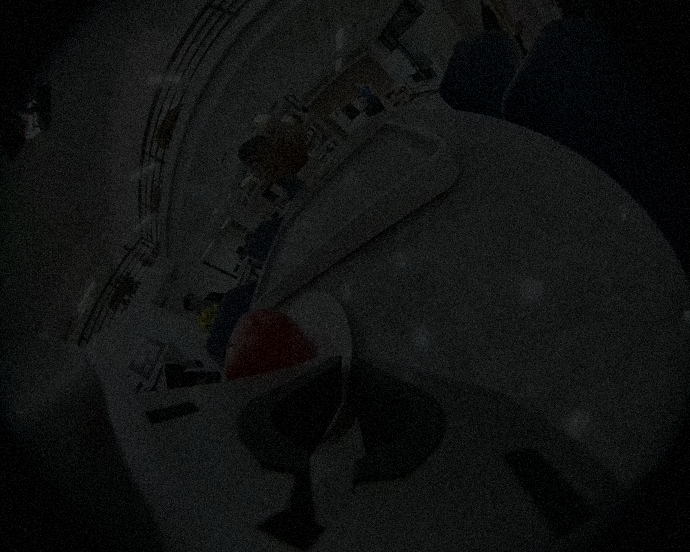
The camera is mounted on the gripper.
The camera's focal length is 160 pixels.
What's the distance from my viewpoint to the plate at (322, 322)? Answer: From the lens, the plate at (322, 322) is about 0.15 m away.
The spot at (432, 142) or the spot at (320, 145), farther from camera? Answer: From the camera's viewpoint, the farther of the spot at (432, 142) and the spot at (320, 145) is the spot at (320, 145).
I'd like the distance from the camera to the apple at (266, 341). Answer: The range from the camera to the apple at (266, 341) is 0.12 m.
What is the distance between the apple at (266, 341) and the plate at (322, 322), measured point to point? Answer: The vector from the apple at (266, 341) to the plate at (322, 322) has a length of 0.05 m.
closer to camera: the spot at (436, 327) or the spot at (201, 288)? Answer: Of the spot at (436, 327) and the spot at (201, 288), the one in front from the camera's view is the spot at (436, 327).
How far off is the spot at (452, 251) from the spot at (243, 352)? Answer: The spot at (243, 352) and the spot at (452, 251) are 0.17 m apart.
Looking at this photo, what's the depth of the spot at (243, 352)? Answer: The depth of the spot at (243, 352) is 0.11 m.
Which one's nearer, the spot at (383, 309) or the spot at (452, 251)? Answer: When the spot at (383, 309) and the spot at (452, 251) are compared by distance to the camera, the closer is the spot at (452, 251).
